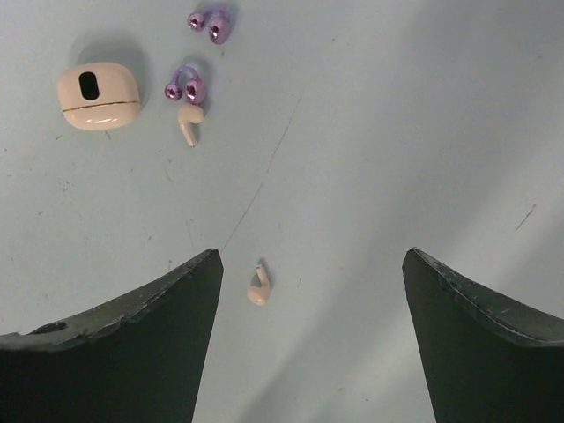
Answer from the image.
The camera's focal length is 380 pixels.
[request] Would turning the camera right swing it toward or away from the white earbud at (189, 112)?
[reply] away from
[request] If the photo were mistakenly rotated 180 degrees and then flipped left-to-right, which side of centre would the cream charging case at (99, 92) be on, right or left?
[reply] left
